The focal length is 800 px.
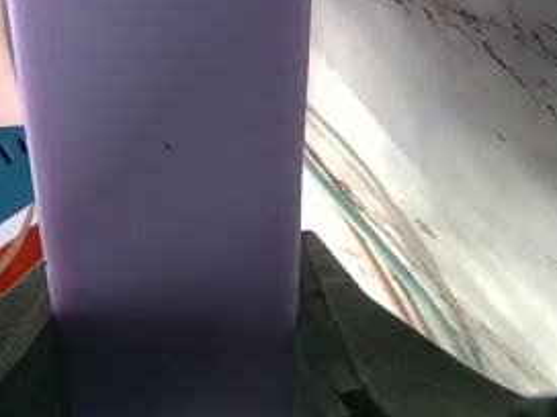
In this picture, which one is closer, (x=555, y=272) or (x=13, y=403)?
(x=13, y=403)

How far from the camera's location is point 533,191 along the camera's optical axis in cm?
14.9

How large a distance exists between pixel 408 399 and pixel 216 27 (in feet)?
0.133

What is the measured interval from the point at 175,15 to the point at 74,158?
20mm

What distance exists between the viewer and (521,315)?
17.9 cm

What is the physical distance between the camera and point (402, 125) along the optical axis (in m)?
0.170

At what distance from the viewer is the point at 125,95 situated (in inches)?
3.30

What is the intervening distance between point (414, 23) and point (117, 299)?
0.079 meters

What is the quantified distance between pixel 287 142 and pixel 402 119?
8.4 cm

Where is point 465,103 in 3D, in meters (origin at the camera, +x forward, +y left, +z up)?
(0.148, -0.034, 0.020)

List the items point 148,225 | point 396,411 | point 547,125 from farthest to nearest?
1. point 547,125
2. point 148,225
3. point 396,411

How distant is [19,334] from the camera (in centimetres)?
9.3

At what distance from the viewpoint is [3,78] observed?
97 mm

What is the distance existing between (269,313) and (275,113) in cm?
2.7

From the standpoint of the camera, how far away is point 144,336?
0.100 m

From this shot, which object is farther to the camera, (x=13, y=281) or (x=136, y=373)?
(x=13, y=281)

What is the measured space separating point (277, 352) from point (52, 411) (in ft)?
0.094

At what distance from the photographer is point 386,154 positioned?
18.2 centimetres

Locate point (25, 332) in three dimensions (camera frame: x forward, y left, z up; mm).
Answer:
(94, 30, -15)

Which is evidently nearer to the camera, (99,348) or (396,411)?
(396,411)

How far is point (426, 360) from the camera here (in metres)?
0.088

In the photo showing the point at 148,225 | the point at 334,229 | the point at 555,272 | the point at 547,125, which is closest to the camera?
the point at 148,225

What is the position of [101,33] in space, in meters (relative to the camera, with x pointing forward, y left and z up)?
(0.080, 0.018, 0.018)
